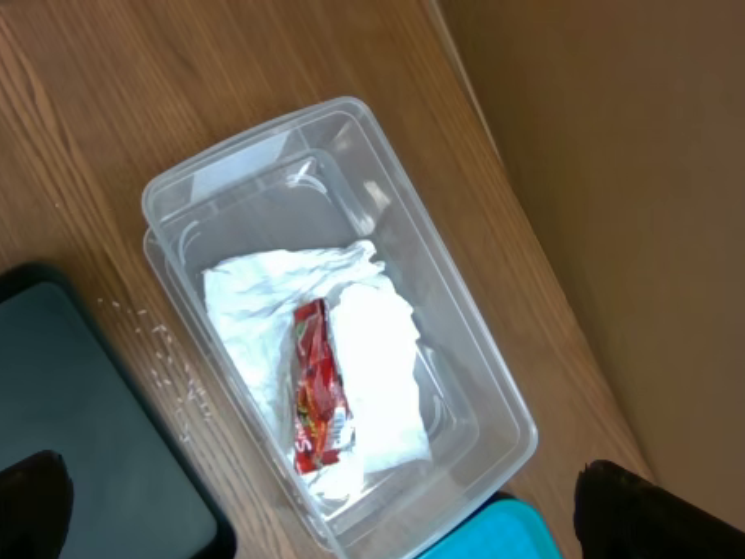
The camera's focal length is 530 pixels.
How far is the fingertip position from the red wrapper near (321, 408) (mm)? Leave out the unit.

323

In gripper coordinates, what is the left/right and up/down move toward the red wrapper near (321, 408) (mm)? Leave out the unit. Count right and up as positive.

[-4, -189]

